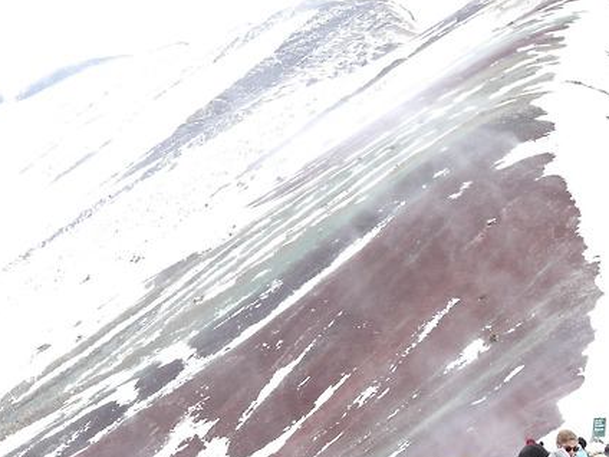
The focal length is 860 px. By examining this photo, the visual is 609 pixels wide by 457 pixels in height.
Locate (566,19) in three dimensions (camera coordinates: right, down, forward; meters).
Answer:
(22.73, -18.07, 76.60)

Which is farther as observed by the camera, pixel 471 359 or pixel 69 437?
pixel 69 437

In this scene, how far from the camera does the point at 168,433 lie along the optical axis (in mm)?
35108

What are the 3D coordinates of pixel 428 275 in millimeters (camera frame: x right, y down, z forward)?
(4905, 1857, 34145)

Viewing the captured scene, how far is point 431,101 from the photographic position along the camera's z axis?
68116 millimetres

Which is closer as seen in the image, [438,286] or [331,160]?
[438,286]

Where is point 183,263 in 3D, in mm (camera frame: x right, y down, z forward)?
(-9209, 2683, 65180)

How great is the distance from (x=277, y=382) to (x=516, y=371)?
12.9m

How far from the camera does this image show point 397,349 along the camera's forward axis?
30.5 meters

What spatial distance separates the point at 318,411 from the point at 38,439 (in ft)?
56.4

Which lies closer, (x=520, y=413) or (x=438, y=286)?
(x=520, y=413)

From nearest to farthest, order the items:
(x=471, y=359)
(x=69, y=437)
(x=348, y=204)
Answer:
(x=471, y=359) < (x=69, y=437) < (x=348, y=204)

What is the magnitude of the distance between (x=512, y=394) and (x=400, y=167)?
2825cm

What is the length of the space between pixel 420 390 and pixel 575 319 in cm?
542

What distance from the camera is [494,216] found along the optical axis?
34530 millimetres

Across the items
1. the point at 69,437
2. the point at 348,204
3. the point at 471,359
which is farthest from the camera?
the point at 348,204

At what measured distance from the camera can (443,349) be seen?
28.2 meters

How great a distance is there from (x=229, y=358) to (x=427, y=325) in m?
10.9

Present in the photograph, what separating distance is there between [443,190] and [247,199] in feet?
127

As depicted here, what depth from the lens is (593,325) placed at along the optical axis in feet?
75.4

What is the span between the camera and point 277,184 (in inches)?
2967

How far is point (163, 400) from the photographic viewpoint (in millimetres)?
37645

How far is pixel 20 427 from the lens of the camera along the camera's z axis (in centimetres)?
4364
